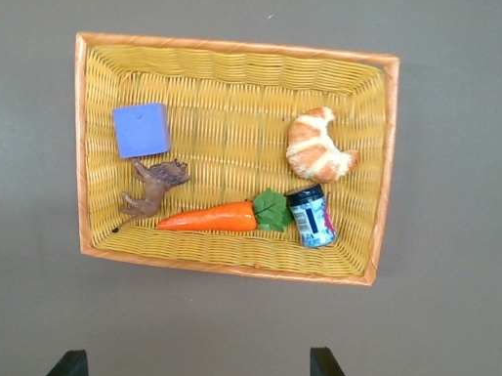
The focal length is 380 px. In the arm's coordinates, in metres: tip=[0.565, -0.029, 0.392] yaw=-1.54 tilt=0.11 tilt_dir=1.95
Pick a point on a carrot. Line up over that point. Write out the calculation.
Carrot: pixel (235, 215)
Spot straight below the gripper: (241, 221)
Error right in the picture ~ -0.008 m
Error up in the picture ~ 0.008 m
Picture right, in the arm's axes = (cos(yaw), sin(yaw)) = (cos(-1.54), sin(-1.54)) = (0.031, -1.000)
Picture up, in the arm's axes = (-sin(yaw), cos(yaw)) = (1.000, 0.031)
Move = error right * picture right + error up * picture up = -0.008 * (0.031, -1.000) + 0.008 * (1.000, 0.031) = (0.008, 0.008) m
Goal = tip + move = (0.565, -0.029) + (0.008, 0.008) = (0.573, -0.021) m
Distance to move = sqrt(0.008**2 + 0.008**2) = 0.011 m
Lined up before the move (within 0.02 m)? 0.011 < 0.02, so yes
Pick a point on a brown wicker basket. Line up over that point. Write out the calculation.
Brown wicker basket: pixel (233, 97)
Spot straight below the gripper: (241, 221)
Error right in the picture ~ -0.011 m
Error up in the picture ~ 0.167 m
Picture right, in the arm's axes = (cos(yaw), sin(yaw)) = (cos(-1.54), sin(-1.54)) = (0.031, -1.000)
Picture up, in the arm's axes = (-sin(yaw), cos(yaw)) = (1.000, 0.031)
Move = error right * picture right + error up * picture up = -0.011 * (0.031, -1.000) + 0.167 * (1.000, 0.031) = (0.167, 0.016) m
Goal = tip + move = (0.565, -0.029) + (0.167, 0.016) = (0.732, -0.013) m
Distance to move = sqrt(0.167**2 + 0.016**2) = 0.168 m
Lined up before the move (within 0.02 m)? 0.168 >= 0.02, so no
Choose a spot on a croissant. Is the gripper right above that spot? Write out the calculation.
Croissant: pixel (313, 156)
Spot straight below the gripper: (241, 221)
Error right in the picture ~ 0.093 m
Error up in the picture ~ 0.084 m
Picture right, in the arm's axes = (cos(yaw), sin(yaw)) = (cos(-1.54), sin(-1.54)) = (0.031, -1.000)
Picture up, in the arm's axes = (-sin(yaw), cos(yaw)) = (1.000, 0.031)
Move = error right * picture right + error up * picture up = 0.093 * (0.031, -1.000) + 0.084 * (1.000, 0.031) = (0.087, -0.090) m
Goal = tip + move = (0.565, -0.029) + (0.087, -0.090) = (0.652, -0.119) m
Distance to move = sqrt(0.087**2 + (-0.090)**2) = 0.125 m
Lined up (within 0.02 m)? 0.125 >= 0.02, so no
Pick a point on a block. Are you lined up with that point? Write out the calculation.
Block: pixel (142, 131)
Spot straight below the gripper: (241, 221)
Error right in the picture ~ -0.122 m
Error up in the picture ~ 0.120 m
Picture right, in the arm's axes = (cos(yaw), sin(yaw)) = (cos(-1.54), sin(-1.54)) = (0.031, -1.000)
Picture up, in the arm's axes = (-sin(yaw), cos(yaw)) = (1.000, 0.031)
Move = error right * picture right + error up * picture up = -0.122 * (0.031, -1.000) + 0.120 * (1.000, 0.031) = (0.116, 0.126) m
Goal = tip + move = (0.565, -0.029) + (0.116, 0.126) = (0.681, 0.097) m
Distance to move = sqrt(0.116**2 + 0.126**2) = 0.171 m
Lined up (within 0.02 m)? 0.171 >= 0.02, so no
